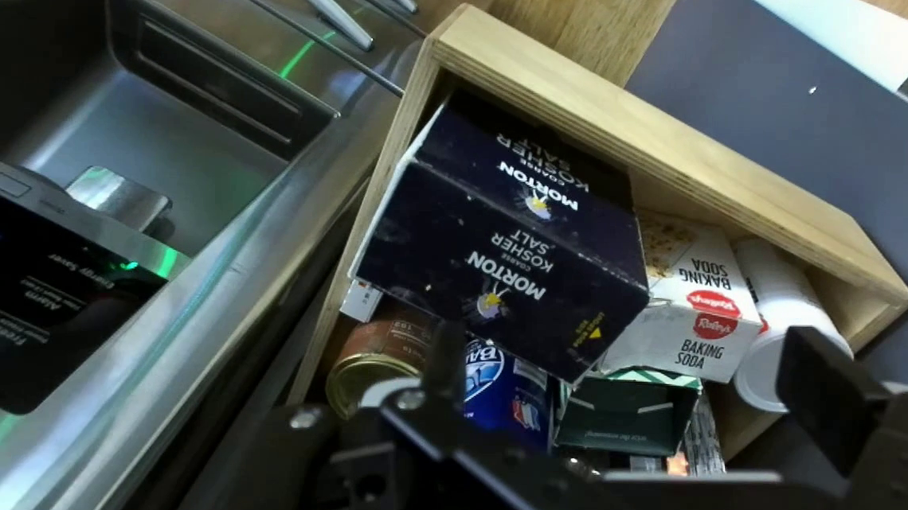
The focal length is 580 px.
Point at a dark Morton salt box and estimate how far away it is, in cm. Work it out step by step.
Location: (502, 247)
Edges: (393, 175), (648, 299)
Apparent span = √((648 - 393)² + (299 - 175)²) = 284 px
Actual span ≈ 13.1 cm
Distance from the camera = focal length · actual span / apparent span = 580 · 13.1 / 284 = 26.8 cm
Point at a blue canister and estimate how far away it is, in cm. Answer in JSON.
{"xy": [506, 406], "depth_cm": 35.6}
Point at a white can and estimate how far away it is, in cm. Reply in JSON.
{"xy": [785, 299], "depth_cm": 37.1}
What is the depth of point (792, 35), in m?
0.694
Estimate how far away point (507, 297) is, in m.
0.285
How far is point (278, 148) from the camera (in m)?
0.628
